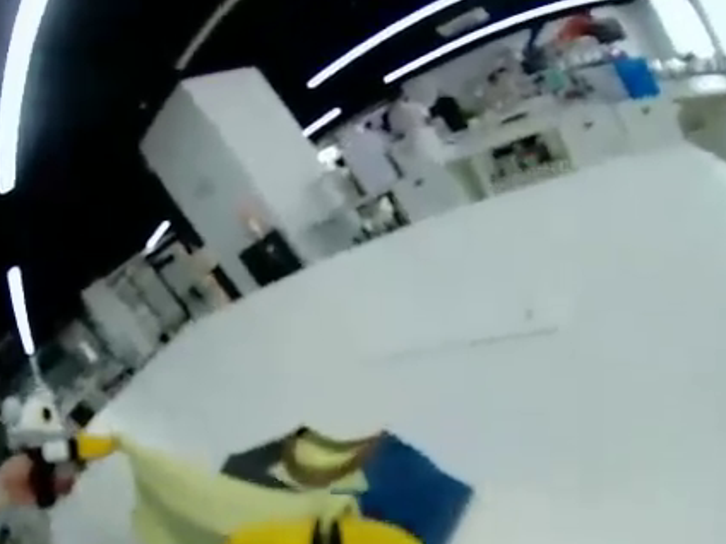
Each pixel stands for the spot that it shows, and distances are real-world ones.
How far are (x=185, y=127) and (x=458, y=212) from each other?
2.800 meters

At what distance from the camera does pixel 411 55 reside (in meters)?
5.799

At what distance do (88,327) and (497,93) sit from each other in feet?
26.195

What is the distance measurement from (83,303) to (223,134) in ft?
13.955

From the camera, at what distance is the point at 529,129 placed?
6.710 feet

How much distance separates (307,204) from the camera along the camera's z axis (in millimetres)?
3175

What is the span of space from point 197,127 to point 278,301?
2412 mm

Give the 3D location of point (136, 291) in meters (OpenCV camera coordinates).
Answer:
(-4.029, 0.188, 5.522)

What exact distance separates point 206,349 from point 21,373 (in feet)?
18.841

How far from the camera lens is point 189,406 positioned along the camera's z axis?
0.698m

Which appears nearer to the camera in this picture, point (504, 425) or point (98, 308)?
point (504, 425)

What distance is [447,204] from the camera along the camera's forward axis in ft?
7.709

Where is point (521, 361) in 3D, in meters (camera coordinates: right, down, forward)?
(0.160, 0.082, 0.326)

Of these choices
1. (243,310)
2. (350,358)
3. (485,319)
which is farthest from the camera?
(243,310)

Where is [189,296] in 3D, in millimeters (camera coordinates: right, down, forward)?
(-3283, 378, 6260)

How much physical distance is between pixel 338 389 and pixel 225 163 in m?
2.834

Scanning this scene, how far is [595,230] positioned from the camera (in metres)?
0.478

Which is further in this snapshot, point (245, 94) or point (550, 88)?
point (550, 88)

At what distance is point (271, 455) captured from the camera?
0.374 m

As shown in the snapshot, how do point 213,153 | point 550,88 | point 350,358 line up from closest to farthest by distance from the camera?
point 350,358
point 213,153
point 550,88

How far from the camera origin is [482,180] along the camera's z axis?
9.682 feet

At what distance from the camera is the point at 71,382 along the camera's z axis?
4272mm

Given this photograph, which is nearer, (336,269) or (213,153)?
(336,269)
